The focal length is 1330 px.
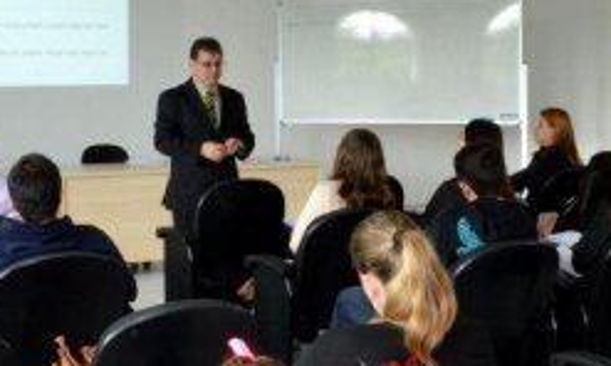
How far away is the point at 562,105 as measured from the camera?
11.2m

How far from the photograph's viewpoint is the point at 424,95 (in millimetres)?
10668

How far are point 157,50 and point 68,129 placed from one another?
97 cm

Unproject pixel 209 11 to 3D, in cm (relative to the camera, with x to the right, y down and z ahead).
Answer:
(-78, -138, 1071)

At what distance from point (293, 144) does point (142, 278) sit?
2.97m

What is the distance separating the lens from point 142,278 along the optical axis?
8.81 metres

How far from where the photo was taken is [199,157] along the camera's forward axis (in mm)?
7095

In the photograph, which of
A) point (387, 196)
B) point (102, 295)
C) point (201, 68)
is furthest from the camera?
point (201, 68)

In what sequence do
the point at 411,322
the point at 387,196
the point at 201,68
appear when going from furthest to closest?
the point at 201,68
the point at 387,196
the point at 411,322

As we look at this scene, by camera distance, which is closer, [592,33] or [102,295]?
[102,295]

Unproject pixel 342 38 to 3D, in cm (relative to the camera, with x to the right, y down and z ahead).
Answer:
(30, -117, 1078)

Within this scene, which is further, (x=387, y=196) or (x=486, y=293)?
(x=387, y=196)

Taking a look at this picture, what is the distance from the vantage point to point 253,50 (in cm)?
1102

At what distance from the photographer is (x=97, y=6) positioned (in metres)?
9.94

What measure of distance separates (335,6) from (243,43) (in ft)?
2.68

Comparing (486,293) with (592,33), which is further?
(592,33)

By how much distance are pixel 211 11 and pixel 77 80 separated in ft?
4.39

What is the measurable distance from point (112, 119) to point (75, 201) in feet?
6.09

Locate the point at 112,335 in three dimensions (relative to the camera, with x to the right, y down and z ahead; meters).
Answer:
(-0.49, 0.39, 3.34)

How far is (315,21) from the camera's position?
35.5 ft

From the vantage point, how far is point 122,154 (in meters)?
9.35

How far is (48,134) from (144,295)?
2271 mm

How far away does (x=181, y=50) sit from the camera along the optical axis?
34.7 ft
